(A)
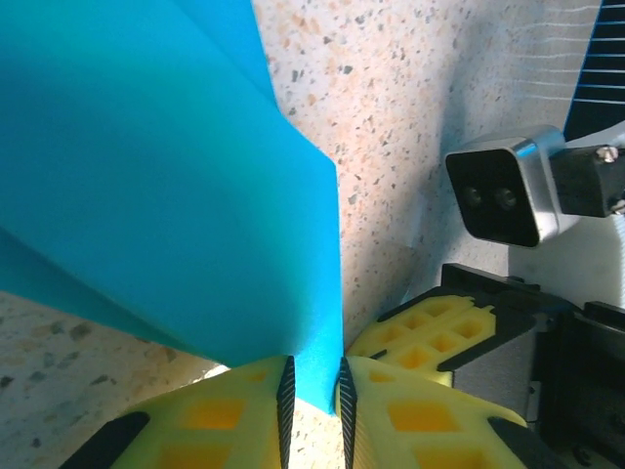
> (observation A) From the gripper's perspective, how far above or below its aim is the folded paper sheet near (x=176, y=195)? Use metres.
Up by 0.044 m
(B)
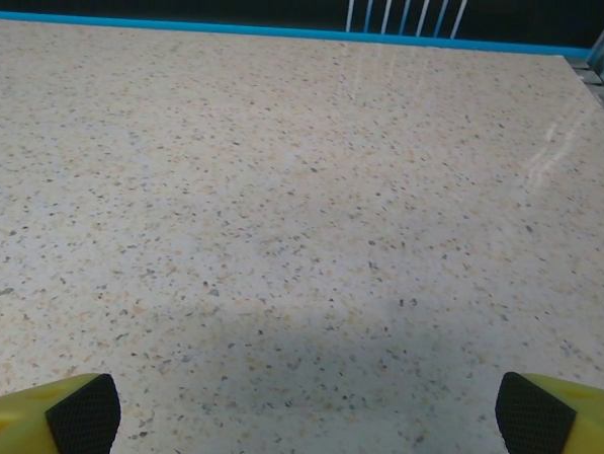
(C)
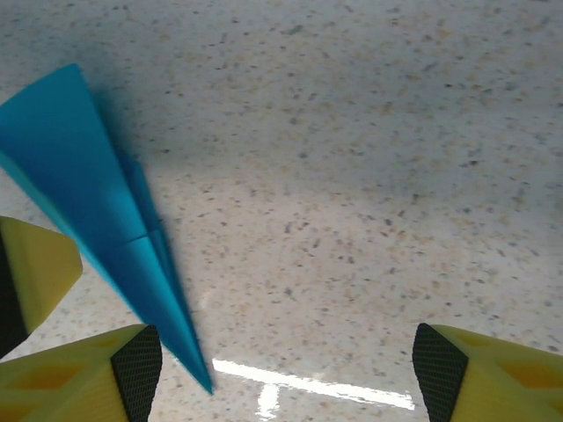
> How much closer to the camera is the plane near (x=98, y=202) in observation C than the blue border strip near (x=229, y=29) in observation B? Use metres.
0.196 m
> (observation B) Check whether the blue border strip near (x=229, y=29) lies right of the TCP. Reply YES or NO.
NO
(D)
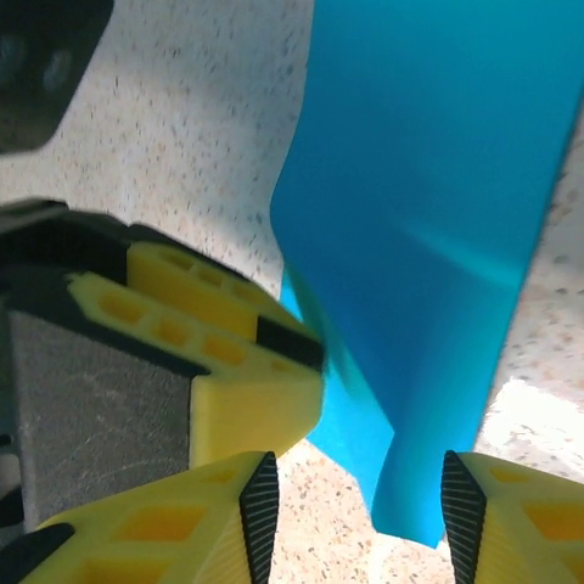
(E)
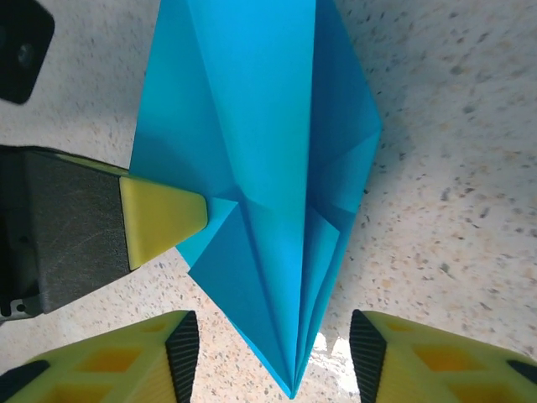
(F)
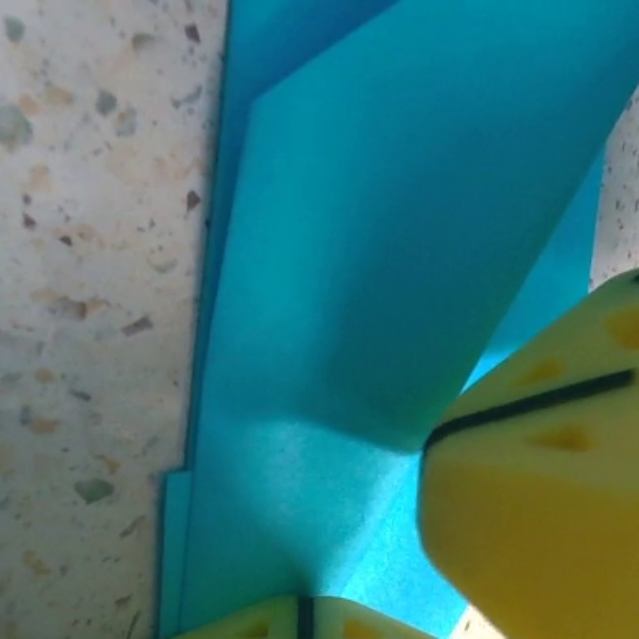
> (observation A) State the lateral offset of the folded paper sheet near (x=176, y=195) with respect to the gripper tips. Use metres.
Left by 0.029 m
